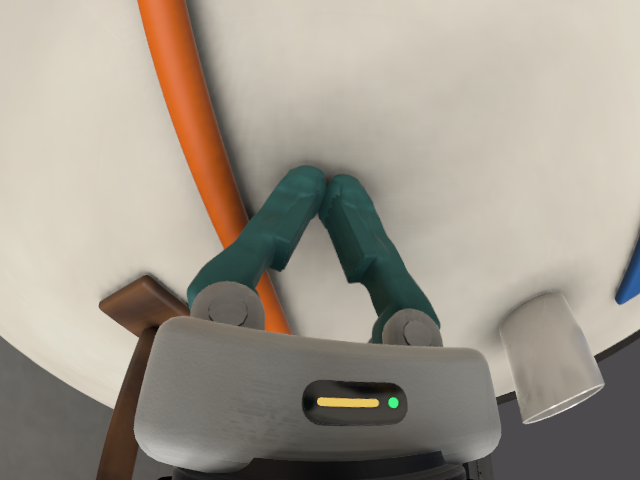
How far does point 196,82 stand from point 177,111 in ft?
0.04

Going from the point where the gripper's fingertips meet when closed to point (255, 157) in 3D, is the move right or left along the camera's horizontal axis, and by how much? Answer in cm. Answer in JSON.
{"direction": "left", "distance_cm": 2.7}

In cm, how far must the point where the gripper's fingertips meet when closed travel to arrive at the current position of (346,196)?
1.9

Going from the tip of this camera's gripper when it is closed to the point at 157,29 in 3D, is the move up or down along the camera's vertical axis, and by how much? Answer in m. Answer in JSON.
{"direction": "up", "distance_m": 0.044}

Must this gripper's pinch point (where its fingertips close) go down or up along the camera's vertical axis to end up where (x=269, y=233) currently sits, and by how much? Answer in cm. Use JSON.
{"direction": "down", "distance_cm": 1.9}

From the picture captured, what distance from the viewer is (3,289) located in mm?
224

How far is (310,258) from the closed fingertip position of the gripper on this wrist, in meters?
0.04

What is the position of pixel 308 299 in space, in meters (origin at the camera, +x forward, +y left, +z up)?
(0.175, 0.007, -0.036)

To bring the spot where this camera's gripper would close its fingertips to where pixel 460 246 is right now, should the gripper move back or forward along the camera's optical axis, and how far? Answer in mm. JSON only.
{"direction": "forward", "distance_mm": 20}

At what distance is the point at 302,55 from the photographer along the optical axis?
0.279 ft

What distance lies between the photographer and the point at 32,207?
0.428 ft

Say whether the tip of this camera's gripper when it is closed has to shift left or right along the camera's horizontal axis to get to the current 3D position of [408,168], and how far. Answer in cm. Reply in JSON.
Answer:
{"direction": "right", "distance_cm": 3.6}

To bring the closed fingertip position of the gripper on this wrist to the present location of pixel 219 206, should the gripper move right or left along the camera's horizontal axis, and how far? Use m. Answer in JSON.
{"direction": "left", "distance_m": 0.041}

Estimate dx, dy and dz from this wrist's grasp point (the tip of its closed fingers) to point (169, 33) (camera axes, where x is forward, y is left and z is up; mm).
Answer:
(-55, 48, 43)

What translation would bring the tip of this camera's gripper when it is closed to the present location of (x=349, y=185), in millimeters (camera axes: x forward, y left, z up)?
(-15, -10, -1)

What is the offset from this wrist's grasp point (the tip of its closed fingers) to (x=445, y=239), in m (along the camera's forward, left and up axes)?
(0.017, -0.063, -0.021)

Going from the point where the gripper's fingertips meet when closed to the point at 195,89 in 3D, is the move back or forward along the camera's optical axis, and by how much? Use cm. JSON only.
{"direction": "back", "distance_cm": 4.0}

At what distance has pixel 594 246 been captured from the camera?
13.7cm

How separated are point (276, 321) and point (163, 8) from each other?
163 mm
